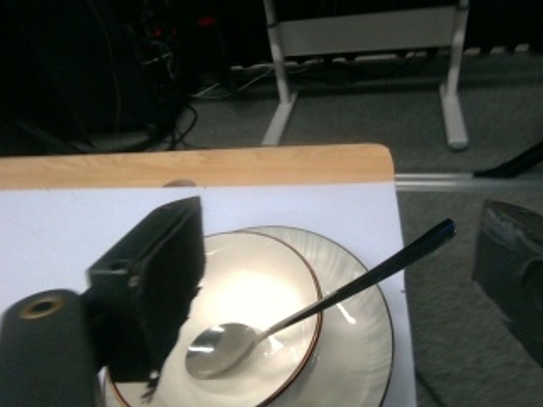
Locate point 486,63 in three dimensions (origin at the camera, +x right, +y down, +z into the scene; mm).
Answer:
(1111, -725, 1813)

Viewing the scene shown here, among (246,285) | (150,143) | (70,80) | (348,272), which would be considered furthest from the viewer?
(150,143)

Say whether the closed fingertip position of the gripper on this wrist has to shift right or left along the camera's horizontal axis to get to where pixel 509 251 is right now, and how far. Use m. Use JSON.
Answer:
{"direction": "right", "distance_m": 0.034}

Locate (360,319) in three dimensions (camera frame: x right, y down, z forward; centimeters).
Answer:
(5.8, 7.5, 23.5)

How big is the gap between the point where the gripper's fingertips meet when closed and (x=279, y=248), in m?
0.122

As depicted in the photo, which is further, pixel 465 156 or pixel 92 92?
pixel 92 92

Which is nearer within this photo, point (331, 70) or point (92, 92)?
point (92, 92)

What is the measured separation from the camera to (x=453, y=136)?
1340 millimetres

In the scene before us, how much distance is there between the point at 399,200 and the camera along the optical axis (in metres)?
1.218

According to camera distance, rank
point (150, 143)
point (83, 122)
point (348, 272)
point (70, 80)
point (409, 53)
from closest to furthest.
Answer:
point (348, 272) → point (70, 80) → point (83, 122) → point (150, 143) → point (409, 53)

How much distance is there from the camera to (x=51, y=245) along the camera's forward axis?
0.387 meters

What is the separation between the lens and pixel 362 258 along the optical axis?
29.7cm

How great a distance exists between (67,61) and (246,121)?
0.746m

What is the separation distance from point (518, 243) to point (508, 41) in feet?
7.125

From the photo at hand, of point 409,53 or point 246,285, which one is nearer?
point 246,285

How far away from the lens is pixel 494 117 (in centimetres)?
145.8

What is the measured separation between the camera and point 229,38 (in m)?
2.050

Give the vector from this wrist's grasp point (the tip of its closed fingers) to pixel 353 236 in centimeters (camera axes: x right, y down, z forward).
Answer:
(5.4, 2.3, 20.6)

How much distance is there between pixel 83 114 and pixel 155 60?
444mm

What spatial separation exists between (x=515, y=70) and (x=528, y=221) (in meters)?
2.111

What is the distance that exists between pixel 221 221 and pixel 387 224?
15.8 centimetres

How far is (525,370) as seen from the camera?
766 millimetres

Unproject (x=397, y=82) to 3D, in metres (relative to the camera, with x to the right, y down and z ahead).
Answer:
(0.640, -0.613, 1.814)

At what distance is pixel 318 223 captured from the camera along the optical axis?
0.337 metres

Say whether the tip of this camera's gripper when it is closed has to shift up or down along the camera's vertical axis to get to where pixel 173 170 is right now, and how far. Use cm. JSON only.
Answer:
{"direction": "up", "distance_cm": 4.9}

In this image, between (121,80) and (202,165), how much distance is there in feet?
4.039

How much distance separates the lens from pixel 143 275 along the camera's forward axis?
0.068 metres
